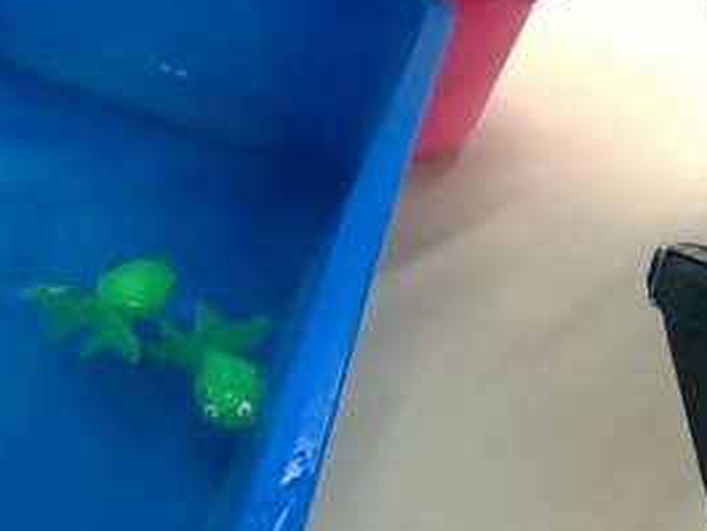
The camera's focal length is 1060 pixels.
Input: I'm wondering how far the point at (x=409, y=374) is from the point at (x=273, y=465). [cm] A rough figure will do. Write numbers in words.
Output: Fourteen centimetres.
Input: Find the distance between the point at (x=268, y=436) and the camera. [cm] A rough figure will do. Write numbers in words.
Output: Seventeen centimetres.
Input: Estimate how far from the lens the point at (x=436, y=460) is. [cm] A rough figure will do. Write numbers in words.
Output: Twenty-seven centimetres.
